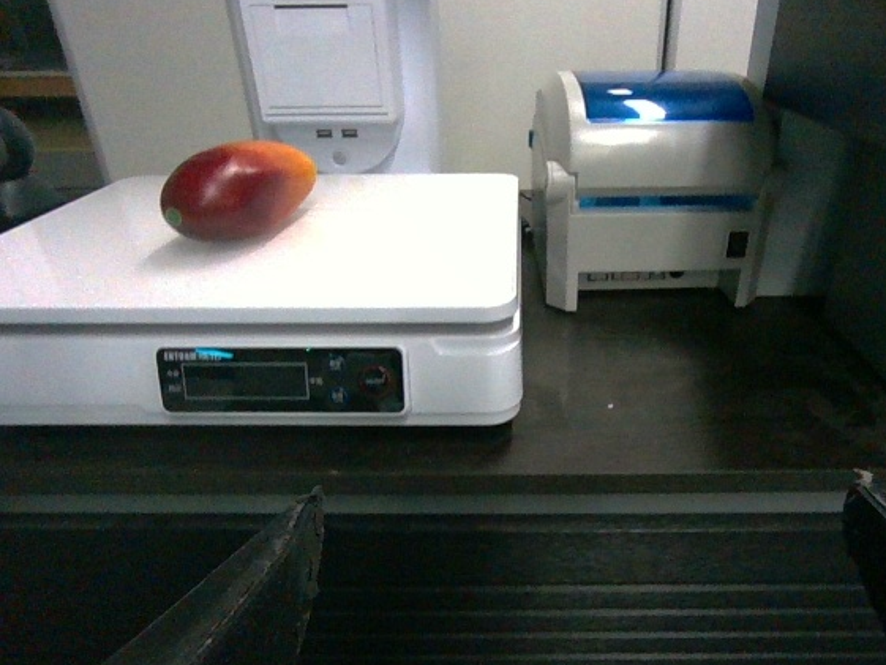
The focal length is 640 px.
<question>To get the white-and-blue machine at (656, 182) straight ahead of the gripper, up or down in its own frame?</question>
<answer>down</answer>
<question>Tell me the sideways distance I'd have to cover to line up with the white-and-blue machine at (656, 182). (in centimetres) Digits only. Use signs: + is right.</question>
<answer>8.9</answer>
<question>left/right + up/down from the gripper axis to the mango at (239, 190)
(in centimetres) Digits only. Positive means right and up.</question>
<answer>[-18.2, -3.0]</answer>
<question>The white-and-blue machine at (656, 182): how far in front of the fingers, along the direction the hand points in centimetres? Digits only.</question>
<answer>40.3</answer>
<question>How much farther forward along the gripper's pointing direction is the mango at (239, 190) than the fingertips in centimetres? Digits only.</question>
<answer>31.0</answer>
